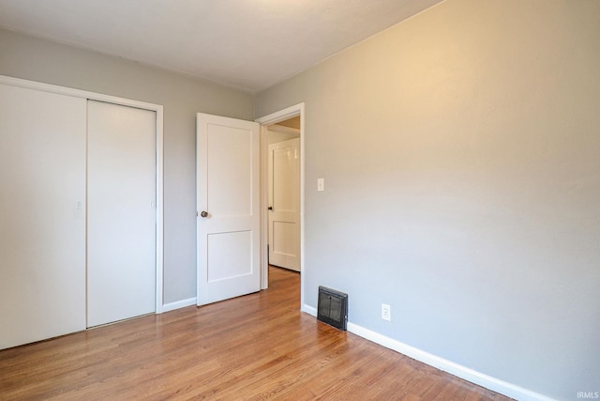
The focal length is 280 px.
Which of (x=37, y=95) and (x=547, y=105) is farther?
(x=37, y=95)

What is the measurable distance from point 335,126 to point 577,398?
2.25m

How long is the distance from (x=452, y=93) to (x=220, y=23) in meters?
1.69

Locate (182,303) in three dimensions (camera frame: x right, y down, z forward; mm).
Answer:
(-1241, 1087, 2908)

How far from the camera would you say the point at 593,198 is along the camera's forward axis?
1.32m

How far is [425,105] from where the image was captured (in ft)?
6.23

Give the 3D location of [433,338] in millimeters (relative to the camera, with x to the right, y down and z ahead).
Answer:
(906, 935, 1871)

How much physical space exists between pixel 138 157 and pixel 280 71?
1.64 metres

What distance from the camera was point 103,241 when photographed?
8.14ft

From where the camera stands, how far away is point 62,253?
2281 millimetres

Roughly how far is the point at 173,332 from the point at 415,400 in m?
1.91

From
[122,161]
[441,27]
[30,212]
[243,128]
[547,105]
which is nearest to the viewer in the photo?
[547,105]

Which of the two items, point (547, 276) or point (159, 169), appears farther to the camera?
point (159, 169)

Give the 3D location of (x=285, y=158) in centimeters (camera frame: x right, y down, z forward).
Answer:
(-24, -69, 451)

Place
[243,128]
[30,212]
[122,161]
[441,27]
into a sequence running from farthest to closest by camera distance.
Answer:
1. [243,128]
2. [122,161]
3. [30,212]
4. [441,27]

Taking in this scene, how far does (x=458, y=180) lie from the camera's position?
68.9 inches

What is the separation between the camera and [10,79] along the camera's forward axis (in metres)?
2.07

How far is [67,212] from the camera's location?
7.53 ft

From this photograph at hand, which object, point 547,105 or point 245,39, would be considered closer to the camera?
point 547,105

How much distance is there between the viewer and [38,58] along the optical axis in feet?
7.18

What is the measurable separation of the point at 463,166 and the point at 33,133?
10.4 ft

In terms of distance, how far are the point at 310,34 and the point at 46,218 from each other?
2.56 meters

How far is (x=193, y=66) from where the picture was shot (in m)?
2.71
